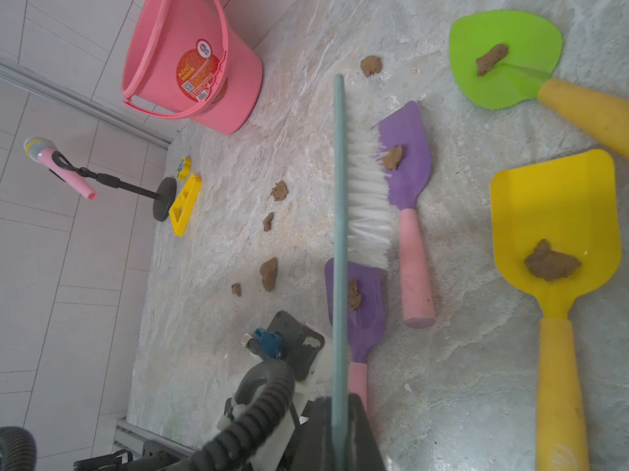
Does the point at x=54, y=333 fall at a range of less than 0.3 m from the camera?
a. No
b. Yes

a.

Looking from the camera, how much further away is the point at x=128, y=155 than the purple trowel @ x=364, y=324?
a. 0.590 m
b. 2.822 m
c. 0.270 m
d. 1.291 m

a.

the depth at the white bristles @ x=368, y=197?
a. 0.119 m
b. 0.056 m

a.

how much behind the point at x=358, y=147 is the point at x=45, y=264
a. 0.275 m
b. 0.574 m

b.

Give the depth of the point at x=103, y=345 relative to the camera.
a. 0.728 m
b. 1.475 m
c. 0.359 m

a.

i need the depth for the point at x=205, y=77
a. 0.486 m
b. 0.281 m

a.

